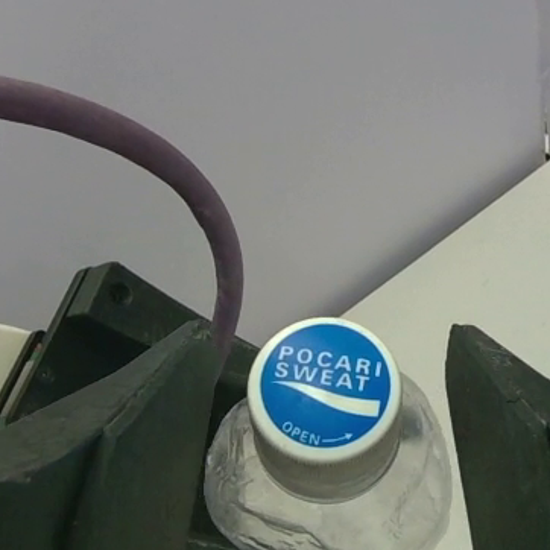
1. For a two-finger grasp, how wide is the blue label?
2.3 cm
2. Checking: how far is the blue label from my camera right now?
12.1 cm
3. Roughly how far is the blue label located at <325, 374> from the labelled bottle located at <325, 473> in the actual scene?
1.7 cm
